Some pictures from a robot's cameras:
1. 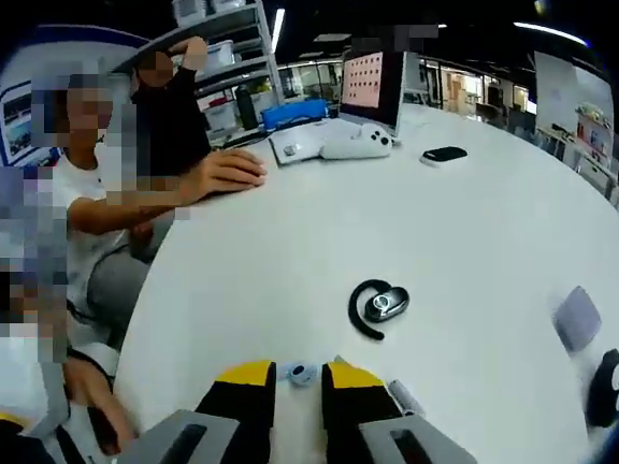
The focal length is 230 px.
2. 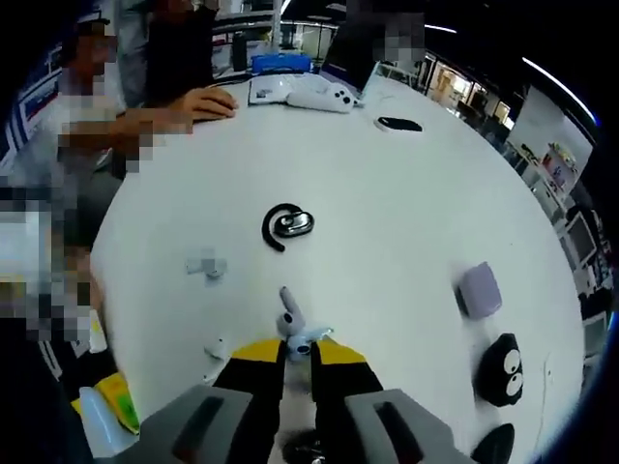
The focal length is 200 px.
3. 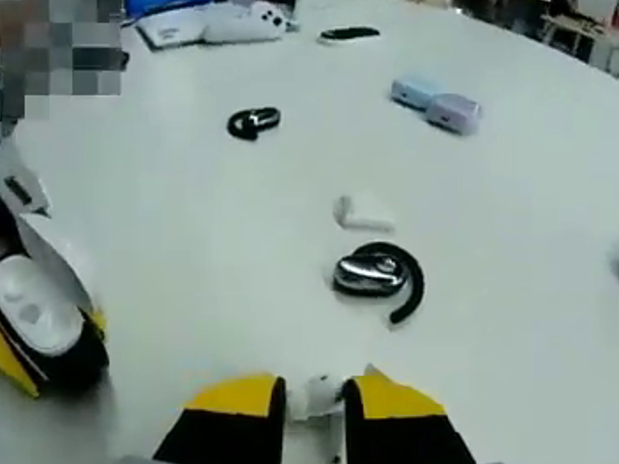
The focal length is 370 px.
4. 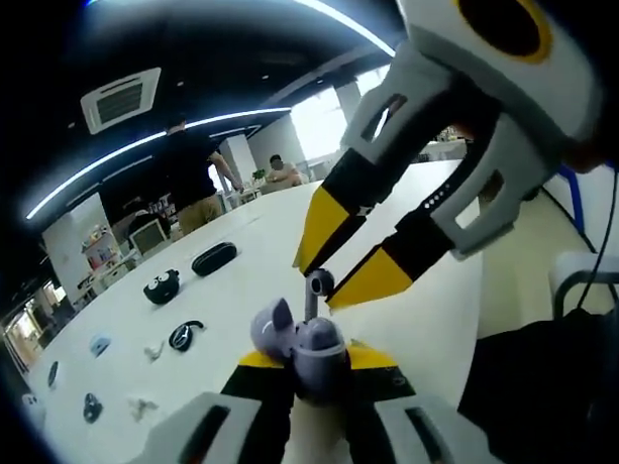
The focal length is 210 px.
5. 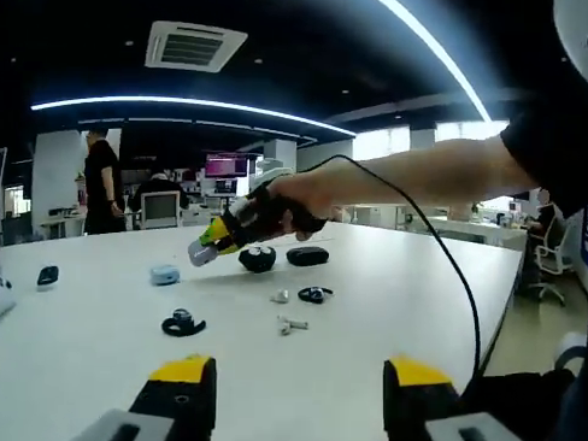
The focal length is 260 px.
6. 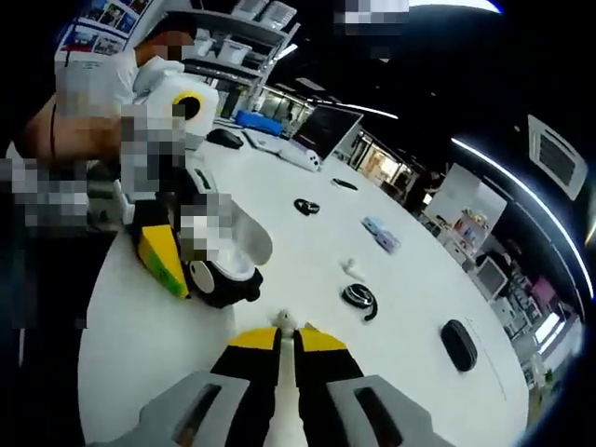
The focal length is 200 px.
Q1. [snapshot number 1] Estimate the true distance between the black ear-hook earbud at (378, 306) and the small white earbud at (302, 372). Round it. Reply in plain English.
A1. Estimated: 7cm.

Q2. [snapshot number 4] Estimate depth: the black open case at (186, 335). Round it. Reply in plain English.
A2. Looks like 17cm.

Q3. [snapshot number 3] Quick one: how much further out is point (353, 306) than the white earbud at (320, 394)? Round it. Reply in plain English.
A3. 4cm.

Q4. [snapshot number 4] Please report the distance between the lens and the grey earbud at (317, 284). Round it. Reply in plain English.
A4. Roughly 11cm from the viewpoint.

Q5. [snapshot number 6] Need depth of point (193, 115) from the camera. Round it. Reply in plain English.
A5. About 12cm from the camera.

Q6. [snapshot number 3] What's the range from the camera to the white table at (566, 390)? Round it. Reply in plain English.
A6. It's roughly 12cm from the lens.

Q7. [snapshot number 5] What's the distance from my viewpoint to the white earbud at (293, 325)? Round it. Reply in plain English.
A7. 25cm.

